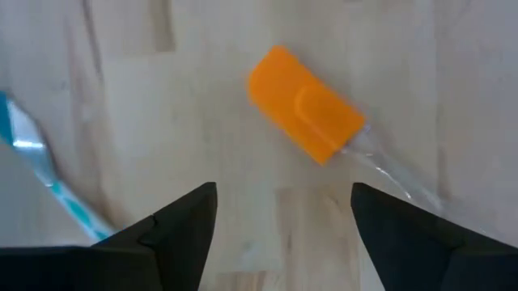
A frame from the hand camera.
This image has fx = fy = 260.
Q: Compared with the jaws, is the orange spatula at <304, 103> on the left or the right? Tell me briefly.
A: For the orange spatula at <304, 103>, it's right.
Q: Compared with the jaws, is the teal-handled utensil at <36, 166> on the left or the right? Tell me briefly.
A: For the teal-handled utensil at <36, 166>, it's left.
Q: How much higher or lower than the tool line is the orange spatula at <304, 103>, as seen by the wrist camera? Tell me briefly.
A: You need 3.2 centimeters up.
